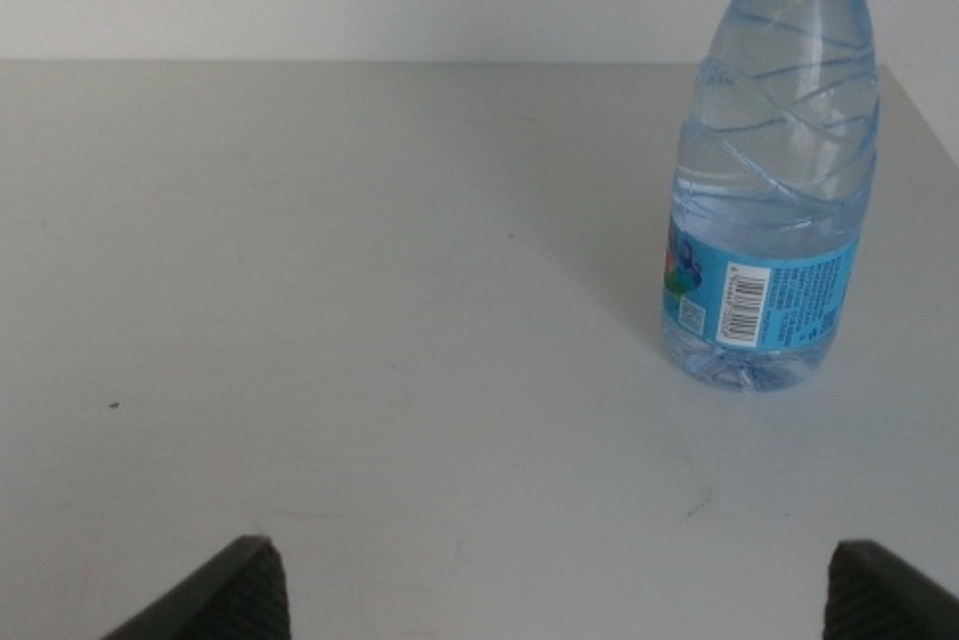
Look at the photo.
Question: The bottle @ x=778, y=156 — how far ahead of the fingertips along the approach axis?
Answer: approximately 7.5in

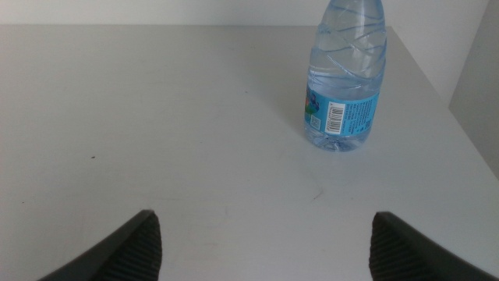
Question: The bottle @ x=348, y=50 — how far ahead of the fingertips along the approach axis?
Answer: approximately 7.6in

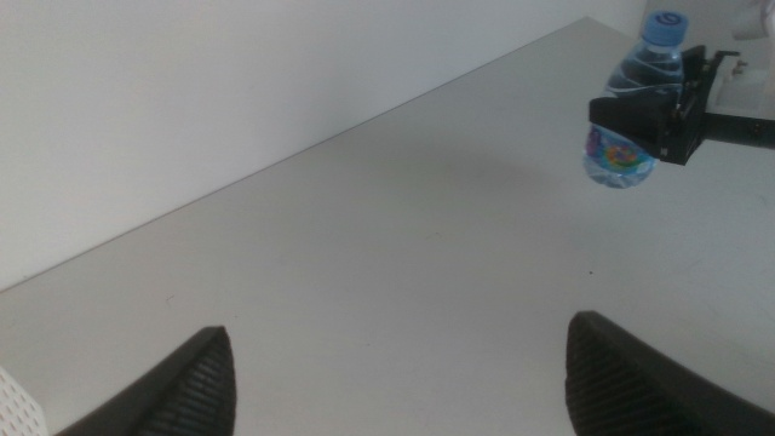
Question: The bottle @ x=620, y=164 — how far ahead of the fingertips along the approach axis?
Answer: approximately 14.2in

